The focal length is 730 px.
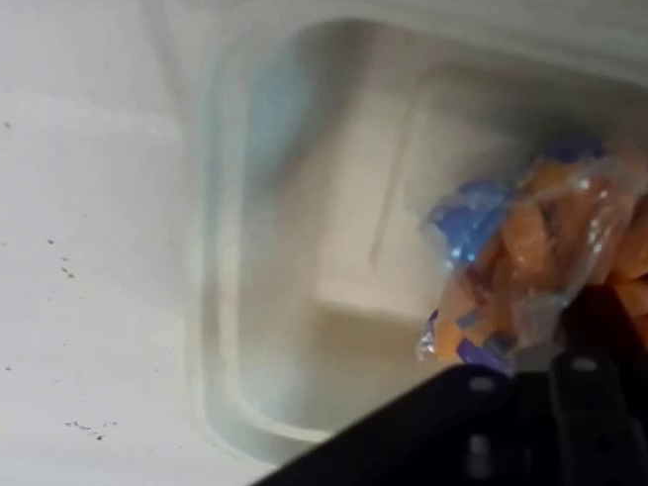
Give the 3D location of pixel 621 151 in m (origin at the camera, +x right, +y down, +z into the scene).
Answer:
(0.067, -0.021, 0.156)

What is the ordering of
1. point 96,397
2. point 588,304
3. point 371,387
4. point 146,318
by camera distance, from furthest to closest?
point 96,397
point 146,318
point 371,387
point 588,304

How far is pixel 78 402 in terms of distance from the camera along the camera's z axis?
306mm

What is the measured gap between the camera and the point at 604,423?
0.10 metres

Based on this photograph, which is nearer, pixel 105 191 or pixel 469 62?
pixel 469 62

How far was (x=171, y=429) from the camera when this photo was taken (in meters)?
0.31

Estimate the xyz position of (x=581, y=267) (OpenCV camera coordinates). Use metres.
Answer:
(0.058, 0.006, 0.156)

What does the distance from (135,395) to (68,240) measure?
90mm

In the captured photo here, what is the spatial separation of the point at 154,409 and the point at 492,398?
214 mm

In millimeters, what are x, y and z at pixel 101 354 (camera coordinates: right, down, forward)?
(-78, 40, 275)

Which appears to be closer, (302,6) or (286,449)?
(302,6)

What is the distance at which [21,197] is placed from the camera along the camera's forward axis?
0.22 meters

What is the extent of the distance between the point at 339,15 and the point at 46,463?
28.6 cm

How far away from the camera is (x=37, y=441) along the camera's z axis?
34.1 cm

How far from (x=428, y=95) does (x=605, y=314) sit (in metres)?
0.06

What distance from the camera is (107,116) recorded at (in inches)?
7.39

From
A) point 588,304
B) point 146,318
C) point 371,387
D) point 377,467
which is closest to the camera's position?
point 377,467

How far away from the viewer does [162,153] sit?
194mm

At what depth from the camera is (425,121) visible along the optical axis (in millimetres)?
170

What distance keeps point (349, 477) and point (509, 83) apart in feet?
0.32

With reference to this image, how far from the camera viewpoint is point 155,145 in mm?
192

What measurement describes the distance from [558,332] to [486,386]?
38mm

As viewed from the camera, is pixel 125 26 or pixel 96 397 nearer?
pixel 125 26
